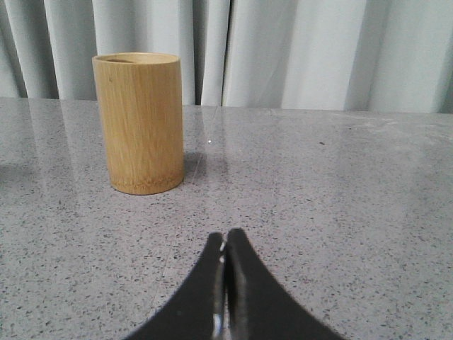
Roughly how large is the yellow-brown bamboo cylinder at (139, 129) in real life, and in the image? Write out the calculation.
Real size ≈ 14.6 cm
Edges: (136, 53), (142, 194)
Apparent size = √((142 − 136)² + (194 − 53)²) = 141 px
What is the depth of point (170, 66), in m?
0.316
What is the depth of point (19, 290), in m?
0.230
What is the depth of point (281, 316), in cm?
6.7
